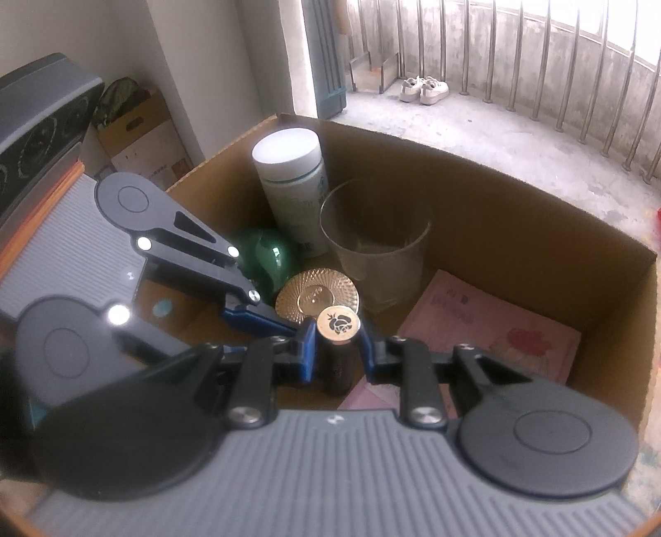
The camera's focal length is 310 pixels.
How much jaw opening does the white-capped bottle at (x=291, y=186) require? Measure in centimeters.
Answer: 5.2 cm, roughly.
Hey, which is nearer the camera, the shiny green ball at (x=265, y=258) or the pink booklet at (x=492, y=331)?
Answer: The pink booklet is closer.
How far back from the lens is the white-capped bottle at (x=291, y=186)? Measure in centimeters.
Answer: About 23.0 cm from the camera.
